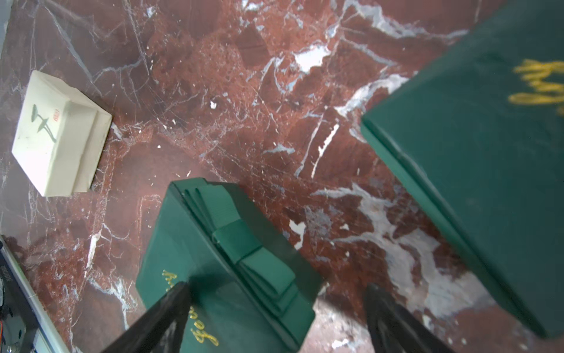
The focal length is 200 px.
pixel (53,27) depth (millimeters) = 268
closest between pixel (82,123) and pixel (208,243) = pixel (208,243)
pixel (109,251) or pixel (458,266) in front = pixel (458,266)
